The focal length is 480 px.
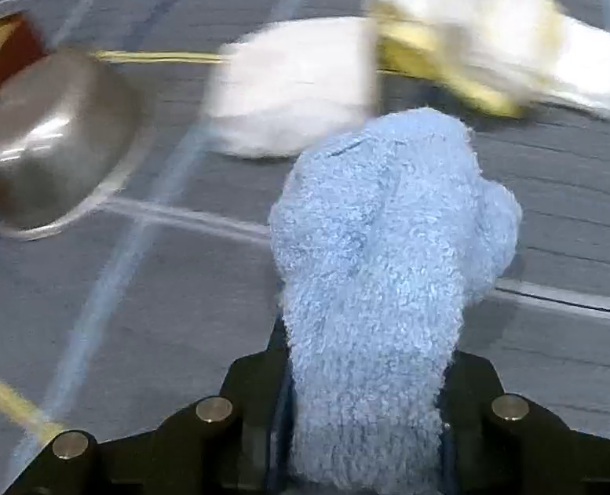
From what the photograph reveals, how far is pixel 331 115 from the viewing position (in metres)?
0.194

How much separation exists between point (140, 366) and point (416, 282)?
0.121 metres

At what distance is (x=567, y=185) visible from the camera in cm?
17.7

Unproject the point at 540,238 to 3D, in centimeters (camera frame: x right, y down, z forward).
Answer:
(8.9, -0.2, 16.8)

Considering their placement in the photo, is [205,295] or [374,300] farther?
[205,295]

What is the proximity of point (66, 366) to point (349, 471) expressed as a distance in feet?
0.484

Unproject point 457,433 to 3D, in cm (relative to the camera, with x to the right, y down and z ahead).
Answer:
(2.5, 3.2, 7.6)

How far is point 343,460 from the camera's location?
8.3 cm

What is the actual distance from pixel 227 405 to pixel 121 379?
0.109 meters

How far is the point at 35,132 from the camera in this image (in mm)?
211

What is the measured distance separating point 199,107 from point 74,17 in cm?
21.9

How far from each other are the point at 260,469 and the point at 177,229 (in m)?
0.148

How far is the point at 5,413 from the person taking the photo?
6.94 inches

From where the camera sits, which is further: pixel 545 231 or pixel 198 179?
pixel 198 179

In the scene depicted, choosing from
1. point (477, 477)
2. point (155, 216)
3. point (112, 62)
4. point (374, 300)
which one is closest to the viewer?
point (477, 477)

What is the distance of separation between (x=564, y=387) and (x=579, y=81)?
137mm

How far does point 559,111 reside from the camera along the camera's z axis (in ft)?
0.643

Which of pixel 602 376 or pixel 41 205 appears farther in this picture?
pixel 41 205

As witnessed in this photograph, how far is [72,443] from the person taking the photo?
73 mm

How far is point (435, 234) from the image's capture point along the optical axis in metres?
0.106

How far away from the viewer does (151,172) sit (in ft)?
0.754

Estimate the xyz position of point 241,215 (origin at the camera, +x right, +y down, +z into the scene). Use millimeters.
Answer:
(-27, -13, 203)

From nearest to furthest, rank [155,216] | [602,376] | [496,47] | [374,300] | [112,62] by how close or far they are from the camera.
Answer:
[374,300], [602,376], [496,47], [155,216], [112,62]
